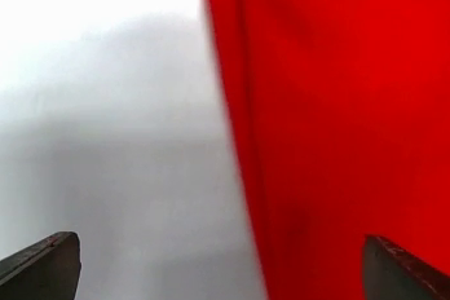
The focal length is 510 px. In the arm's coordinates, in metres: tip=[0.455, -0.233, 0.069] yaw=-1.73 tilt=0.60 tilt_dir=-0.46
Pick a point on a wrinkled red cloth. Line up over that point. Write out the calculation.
Wrinkled red cloth: pixel (436, 39)
Where the gripper would land: (196, 192)
Error right in the image ≈ 0.090 m
Error up in the image ≈ 0.058 m
Image right, in the arm's axes = (cos(yaw), sin(yaw)) = (cos(-1.73), sin(-1.73)) = (-0.159, -0.987)
Image up, in the arm's axes = (-sin(yaw), cos(yaw)) = (0.987, -0.159)
Move = error right · image right + error up · image up = 0.090 · (-0.159, -0.987) + 0.058 · (0.987, -0.159) = (0.043, -0.098) m
Target = tip + move = (0.455, -0.233) + (0.043, -0.098) = (0.498, -0.331) m
Length of the move = √(0.043² + (-0.098)²) = 0.107 m
Already lined up (within 0.02 m)? 0.107 ≥ 0.02, so no
